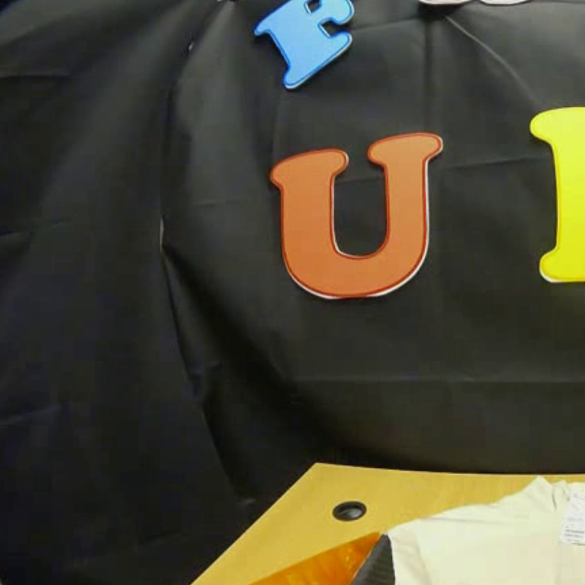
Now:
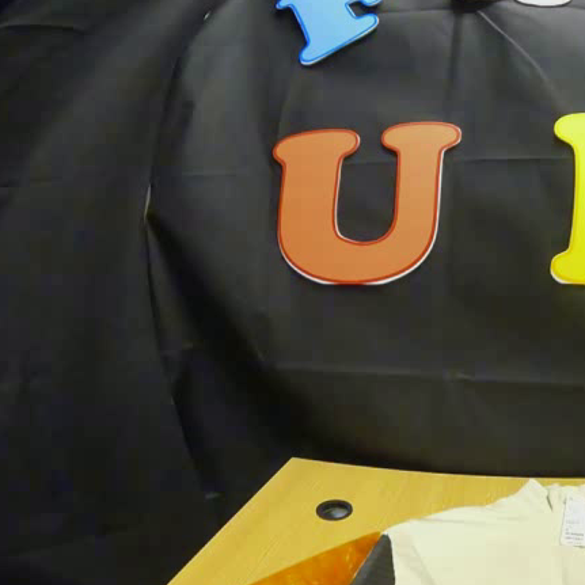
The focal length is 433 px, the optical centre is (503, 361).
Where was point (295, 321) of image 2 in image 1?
[305, 335]
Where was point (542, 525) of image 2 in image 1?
[543, 523]
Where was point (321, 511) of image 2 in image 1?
[337, 512]
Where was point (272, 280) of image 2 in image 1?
[281, 298]
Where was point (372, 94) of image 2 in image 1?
[355, 111]
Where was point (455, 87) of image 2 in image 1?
[432, 96]
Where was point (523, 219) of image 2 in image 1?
[510, 221]
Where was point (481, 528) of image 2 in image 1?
[483, 526]
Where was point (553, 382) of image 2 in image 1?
[554, 380]
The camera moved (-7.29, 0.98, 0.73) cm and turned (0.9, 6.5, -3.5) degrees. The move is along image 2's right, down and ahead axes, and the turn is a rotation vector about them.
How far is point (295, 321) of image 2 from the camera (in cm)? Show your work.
Same point in image 1: (305, 335)
Lens distortion: too large to triangulate
Depth by eye ≈ 64.6 cm
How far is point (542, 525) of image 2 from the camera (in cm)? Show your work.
Same point in image 1: (543, 523)
Lens distortion: too large to triangulate
Depth by eye ≈ 53.3 cm
